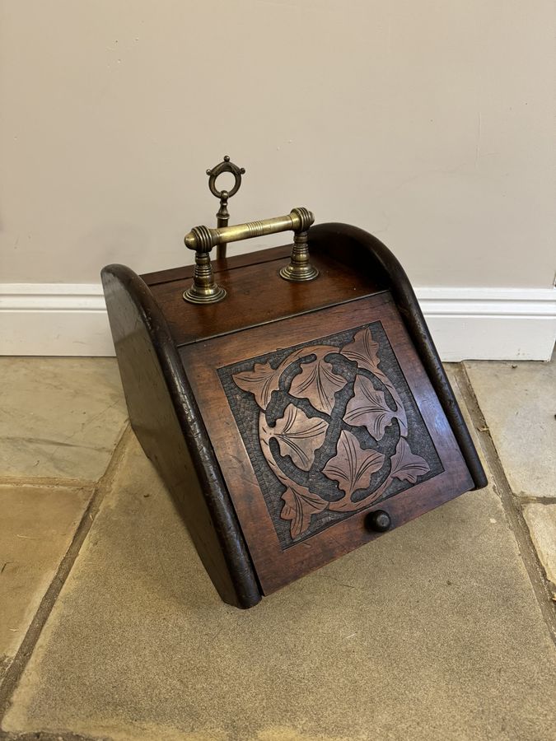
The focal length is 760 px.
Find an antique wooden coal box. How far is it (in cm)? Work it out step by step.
Pixel: (287, 399)
Endpoints: (188, 235), (372, 538)
Span in pixels = √((372 − 188)² + (538 − 235)²) = 354 px
Physical span ≈ 37.9 cm
Depth = focal length × physical span / span in pixels = 760 × 37.9 / 354 = 81.4 cm
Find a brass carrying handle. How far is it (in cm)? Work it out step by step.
Pixel: (240, 233)
Endpoints: (195, 266), (314, 220)
Span in pixels = √((314 − 195)² + (266 − 220)²) = 128 px
Physical span ≈ 14.2 cm
Depth = focal length × physical span / span in pixels = 760 × 14.2 / 128 = 84.3 cm
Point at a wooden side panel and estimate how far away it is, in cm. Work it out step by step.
Pixel: (176, 434)
Endpoints: (109, 266), (243, 607)
Span in pixels = √((243 − 109)² + (607 − 266)²) = 366 px
Physical span ≈ 37.1 cm
Depth = focal length × physical span / span in pixels = 760 × 37.1 / 366 = 77.0 cm
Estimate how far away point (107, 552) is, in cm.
88.0
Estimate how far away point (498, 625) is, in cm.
79.5
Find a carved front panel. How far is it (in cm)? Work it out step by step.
Pixel: (329, 428)
Endpoints: (295, 346), (362, 509)
Span in pixels = √((362 − 295)² + (509 − 346)²) = 176 px
Physical span ≈ 18.7 cm
Depth = focal length × physical span / span in pixels = 760 × 18.7 / 176 = 80.8 cm
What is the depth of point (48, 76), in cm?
102.2
